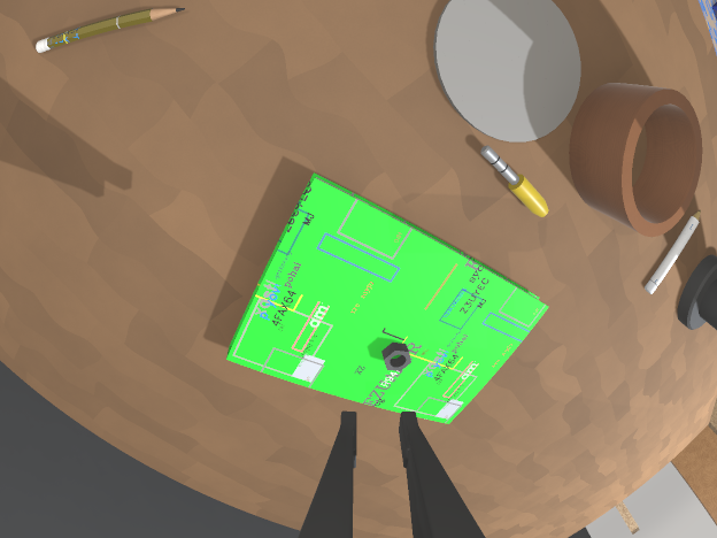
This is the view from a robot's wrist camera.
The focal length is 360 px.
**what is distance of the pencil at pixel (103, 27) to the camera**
120 mm

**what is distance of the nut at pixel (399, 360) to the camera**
225 mm

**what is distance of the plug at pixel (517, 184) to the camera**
191 mm

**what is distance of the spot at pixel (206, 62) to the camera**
147 mm

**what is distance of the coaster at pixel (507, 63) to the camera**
163 mm

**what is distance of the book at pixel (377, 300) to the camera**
205 mm

